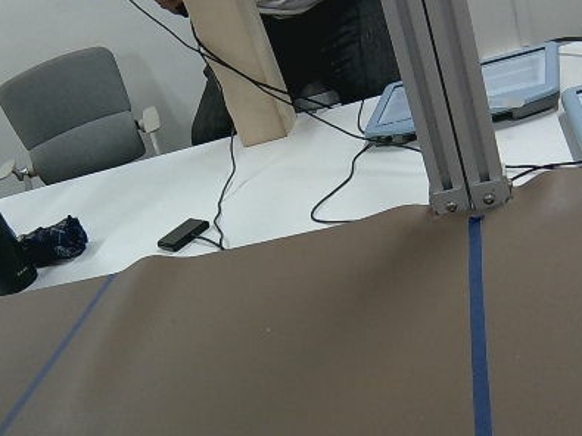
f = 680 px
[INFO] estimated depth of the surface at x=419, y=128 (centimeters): 57.9
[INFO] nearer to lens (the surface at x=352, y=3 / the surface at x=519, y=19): surface at x=352, y=3
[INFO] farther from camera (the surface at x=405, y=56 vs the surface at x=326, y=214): surface at x=326, y=214
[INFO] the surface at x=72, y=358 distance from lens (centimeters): 63.0
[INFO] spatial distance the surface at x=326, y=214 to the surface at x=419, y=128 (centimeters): 39.2
